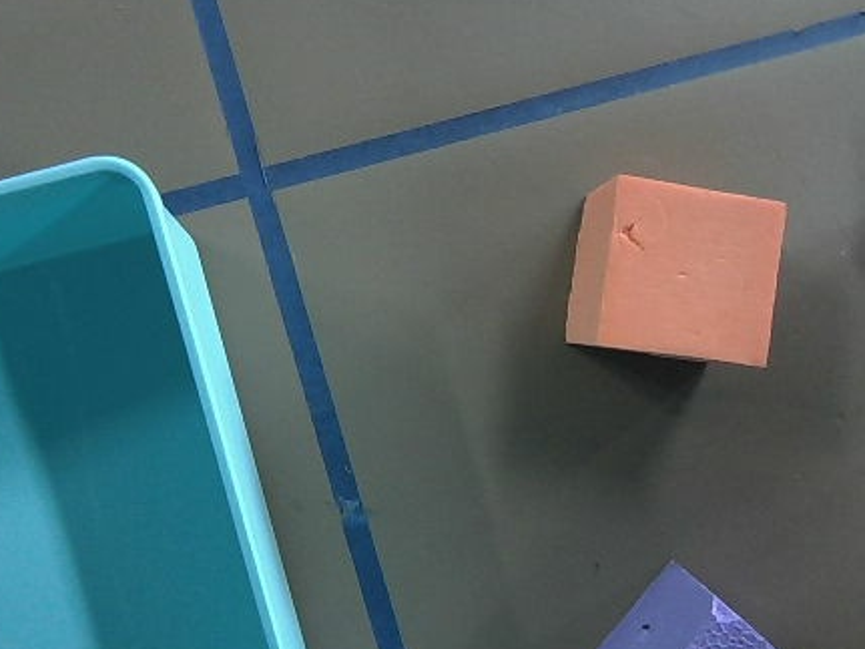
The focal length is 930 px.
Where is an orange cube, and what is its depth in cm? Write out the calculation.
Position in the image: (677, 262)
Edges: (665, 355), (687, 186)
Size in pixels = sqrt((687 - 665)^2 + (355 - 186)^2) = 170 px
Physical size ≈ 6.0 cm
Depth = focal length * physical size / size in pixels = 930 * 6.0 / 170 = 32.8 cm
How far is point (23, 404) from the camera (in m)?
0.354
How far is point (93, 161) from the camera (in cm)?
26.3
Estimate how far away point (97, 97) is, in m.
0.360
